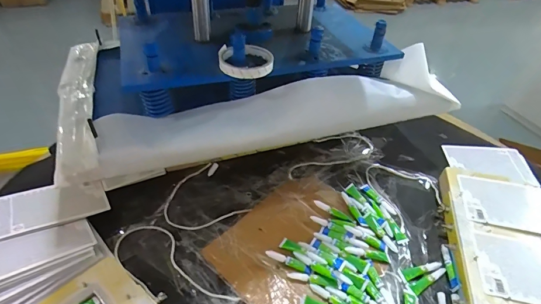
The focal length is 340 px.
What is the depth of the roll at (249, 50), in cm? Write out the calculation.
Endpoints: (218, 61), (273, 62)
True size ≈ 9.2 cm
Apparent size = √((273 − 218)² + (62 − 61)²) = 55 px
Depth = focal length × true size ÷ apparent size = 340 × 9.2 ÷ 55 = 56.9 cm
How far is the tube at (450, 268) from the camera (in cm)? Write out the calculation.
Endpoints: (444, 244), (456, 291)
True size ≈ 7.9 cm
Apparent size = √((456 − 444)² + (291 − 244)²) = 49 px
Depth = focal length × true size ÷ apparent size = 340 × 7.9 ÷ 49 = 54.8 cm
